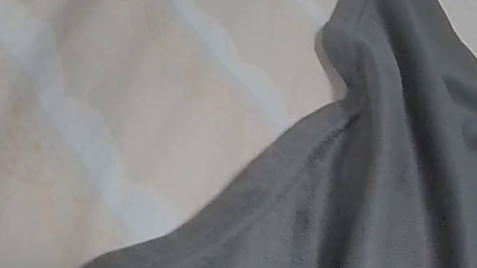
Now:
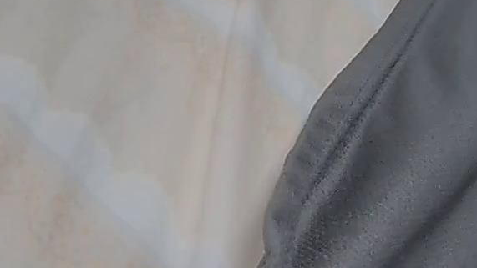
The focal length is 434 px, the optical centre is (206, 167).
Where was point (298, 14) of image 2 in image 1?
[113, 40]
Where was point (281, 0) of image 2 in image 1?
[96, 20]
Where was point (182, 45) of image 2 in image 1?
out of view
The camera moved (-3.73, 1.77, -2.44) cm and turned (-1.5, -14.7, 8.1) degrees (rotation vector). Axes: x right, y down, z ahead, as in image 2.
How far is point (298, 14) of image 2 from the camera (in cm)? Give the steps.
In image 1: (113, 40)
Lens distortion: too large to triangulate
Depth ~ 16.5 cm
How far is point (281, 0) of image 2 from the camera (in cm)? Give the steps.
In image 1: (96, 20)
Lens distortion: too large to triangulate
Depth ~ 16.6 cm
